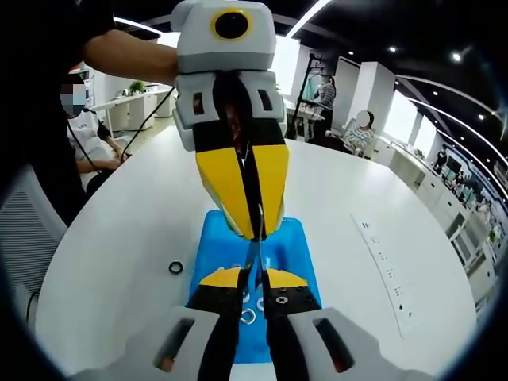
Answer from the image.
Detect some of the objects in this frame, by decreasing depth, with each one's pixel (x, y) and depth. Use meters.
1. white desk: [128, 113], 2.361 m
2. green potted plant: [136, 87], 2.294 m
3. white desk: [307, 114], 1.833 m
4. blue plastic tray: [286, 250], 0.224 m

